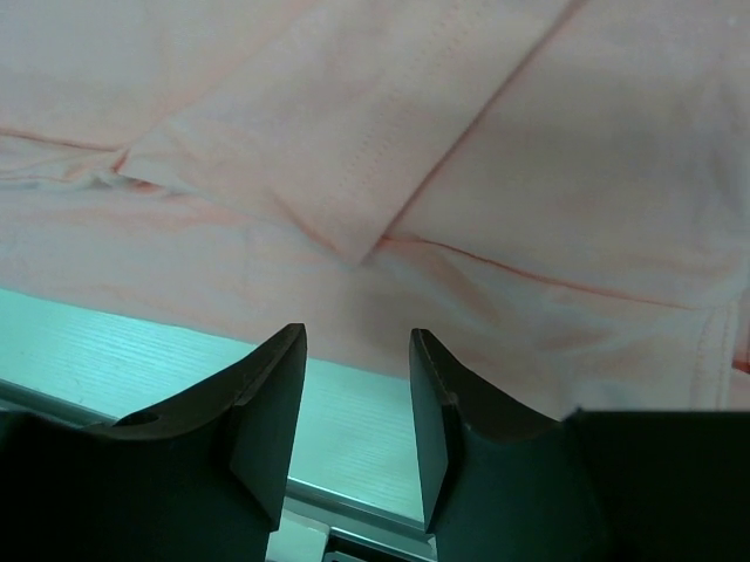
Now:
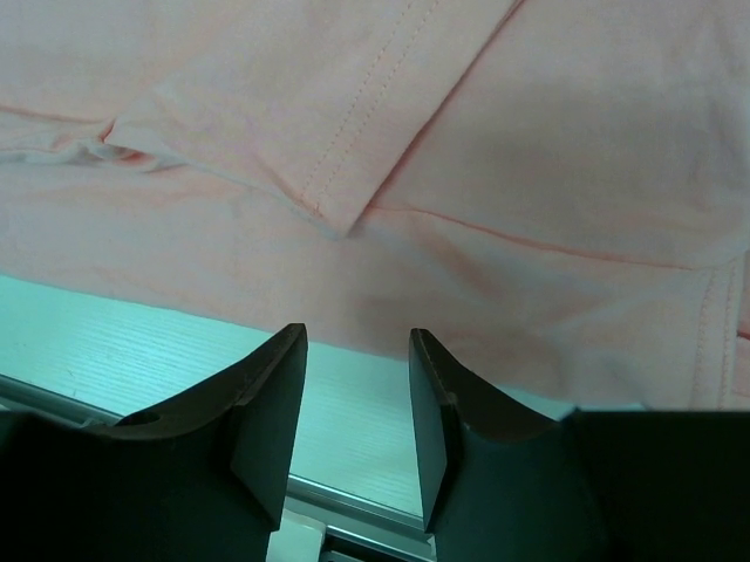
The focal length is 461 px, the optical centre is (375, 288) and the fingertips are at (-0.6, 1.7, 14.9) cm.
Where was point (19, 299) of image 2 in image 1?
[25, 311]
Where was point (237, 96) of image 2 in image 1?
[251, 132]
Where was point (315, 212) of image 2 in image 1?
[327, 242]
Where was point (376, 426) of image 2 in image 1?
[379, 437]
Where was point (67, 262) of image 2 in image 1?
[76, 281]
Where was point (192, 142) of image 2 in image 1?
[206, 175]
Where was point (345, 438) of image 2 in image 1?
[348, 447]
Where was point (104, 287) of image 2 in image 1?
[114, 304]
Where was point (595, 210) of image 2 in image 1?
[601, 250]
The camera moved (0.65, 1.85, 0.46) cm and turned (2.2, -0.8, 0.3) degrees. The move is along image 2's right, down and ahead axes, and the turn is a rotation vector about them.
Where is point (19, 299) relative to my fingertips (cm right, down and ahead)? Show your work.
Match in image 1: (25, 311)
Lens distortion: small
With the camera's turn undone = (25, 311) rotated by (-2.2, 0.8, -0.3) degrees = (34, 330)
Disparity in y = 330 - 299 = 31 px
Pixels from centre = 330 - 288 = 42 px
Depth = (focal length * move down - pixels from centre * move ahead) / disparity = (461 * 1.85 - 42 * 0.46) / 31 = (852.85 - 19.32) / 31 = 833.53 / 31 = 26.9 cm
Right of the camera ≈ -21.1 cm
Down from the camera ≈ 0.7 cm
From the fingertips = (right, down, depth) - fingertips = (-21.1, 0.7, 26.9) - (-0.6, 1.7, 14.9) = (-20.5, -1.0, 12.0) cm
Between the fingers? no
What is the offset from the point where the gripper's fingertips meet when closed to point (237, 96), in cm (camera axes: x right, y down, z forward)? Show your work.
Match in image 1: (251, 132)
Lens distortion: small
With the camera's turn undone = (251, 132) rotated by (-2.2, 0.8, -0.3) degrees = (259, 153)
Disparity in y = 153 - 96 = 57 px
Pixels from centre = 153 - 288 = -135 px
Depth = (focal length * move down - pixels from centre * move ahead) / disparity = (461 * 1.85 - (-135) * 0.46) / 57 = (852.85 - (-62.1)) / 57 = 914.95 / 57 = 16.1 cm
Right of the camera = (x - centre x) * depth / focal length = (237 - 375) * 16.1 / 461 = -4.8 cm
Down from the camera = (y - centre y) * depth / focal length = (96 - 288) * 16.1 / 461 = -6.7 cm
From the fingertips = (right, down, depth) - fingertips = (-4.8, -6.7, 16.1) - (-0.6, 1.7, 14.9) = (-4.2, -8.4, 1.2) cm
Between the fingers? no
